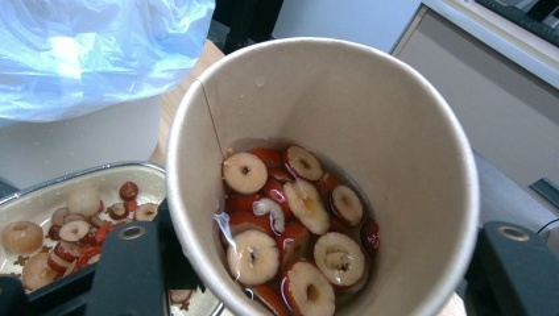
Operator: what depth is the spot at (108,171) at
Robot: Estimated at 21.7 cm.
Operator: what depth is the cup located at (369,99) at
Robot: Estimated at 10.4 cm.
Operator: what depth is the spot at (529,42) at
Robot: Estimated at 104.0 cm.
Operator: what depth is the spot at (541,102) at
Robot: Estimated at 102.6 cm.
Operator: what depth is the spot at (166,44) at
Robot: Estimated at 23.0 cm.
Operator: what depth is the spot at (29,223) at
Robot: Estimated at 18.7 cm.
